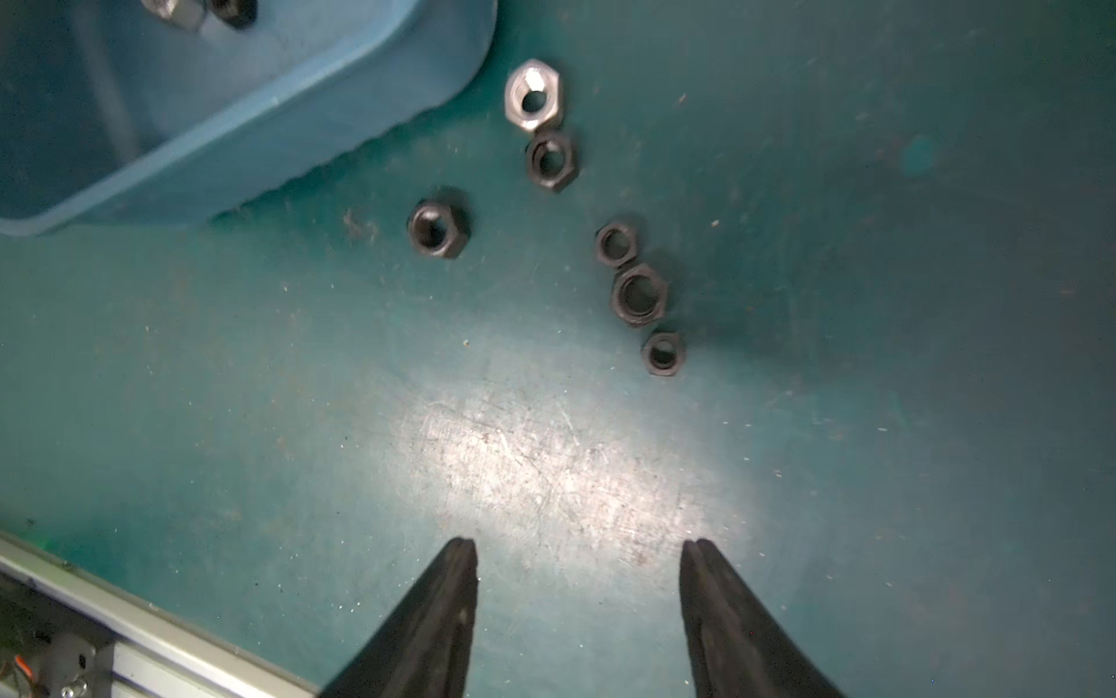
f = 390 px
- If the camera wanted to lean toward the shallow blue-grey plastic storage box at (157,122), which way would it lean, right or left?
- Left
- To slide the shallow blue-grey plastic storage box at (157,122) away from the centre of the photo, which side of it should you push on, left or right?
- Right
